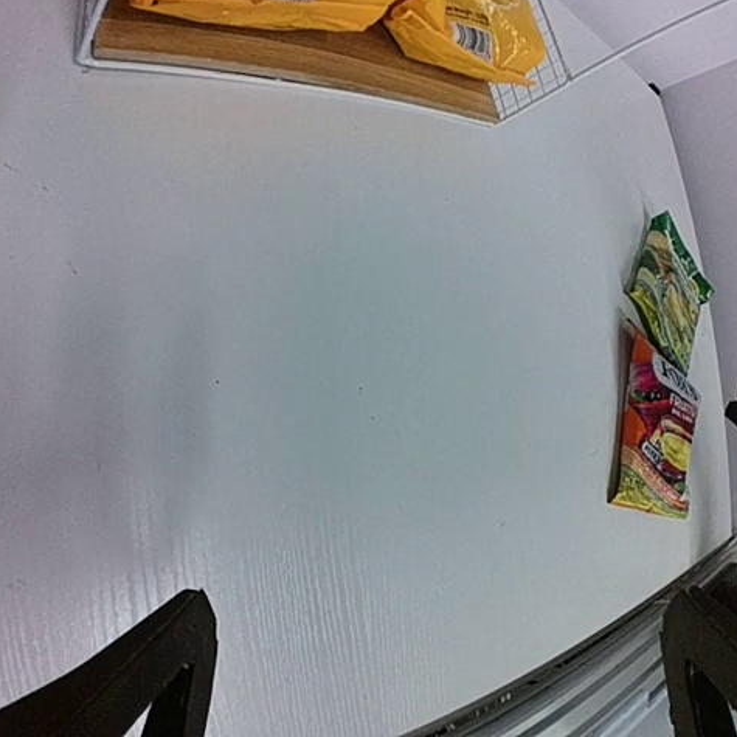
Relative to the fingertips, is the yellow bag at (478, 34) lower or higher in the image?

higher

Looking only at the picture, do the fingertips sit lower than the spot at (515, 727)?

no

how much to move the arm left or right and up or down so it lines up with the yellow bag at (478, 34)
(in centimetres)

right 2.3 / up 14.7

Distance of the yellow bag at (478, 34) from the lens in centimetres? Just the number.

29.5

